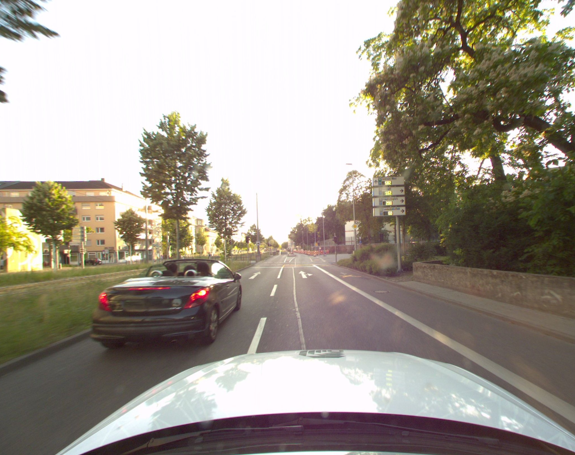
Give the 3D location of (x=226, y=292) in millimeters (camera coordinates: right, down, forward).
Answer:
(-1163, 1269, 5481)

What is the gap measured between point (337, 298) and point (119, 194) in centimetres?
7755

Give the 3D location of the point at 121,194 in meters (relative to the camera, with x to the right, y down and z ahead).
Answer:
(-40.45, -7.89, 73.66)

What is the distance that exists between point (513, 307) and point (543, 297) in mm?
693

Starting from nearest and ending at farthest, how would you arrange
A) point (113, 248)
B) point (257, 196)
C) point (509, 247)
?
point (509, 247) < point (257, 196) < point (113, 248)

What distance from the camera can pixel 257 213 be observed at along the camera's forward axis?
4082cm

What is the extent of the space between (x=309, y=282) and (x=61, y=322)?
29.0ft

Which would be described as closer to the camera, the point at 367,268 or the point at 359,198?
the point at 367,268

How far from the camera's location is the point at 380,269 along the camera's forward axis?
13.9m

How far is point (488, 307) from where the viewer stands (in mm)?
5908

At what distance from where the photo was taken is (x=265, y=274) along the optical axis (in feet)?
57.0

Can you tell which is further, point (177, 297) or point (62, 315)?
point (62, 315)

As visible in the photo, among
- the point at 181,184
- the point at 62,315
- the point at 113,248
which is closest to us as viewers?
the point at 62,315

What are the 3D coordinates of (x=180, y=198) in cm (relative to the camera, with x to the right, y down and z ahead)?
(-476, -127, 1319)

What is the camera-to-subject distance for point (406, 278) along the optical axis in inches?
476

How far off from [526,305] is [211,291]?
6.76 m

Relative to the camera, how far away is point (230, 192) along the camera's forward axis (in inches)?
885

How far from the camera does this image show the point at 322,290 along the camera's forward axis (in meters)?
9.95

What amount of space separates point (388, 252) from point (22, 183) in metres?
89.5

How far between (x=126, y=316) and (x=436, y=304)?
6876mm

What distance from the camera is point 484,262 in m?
8.08

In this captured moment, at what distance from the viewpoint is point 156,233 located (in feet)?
278
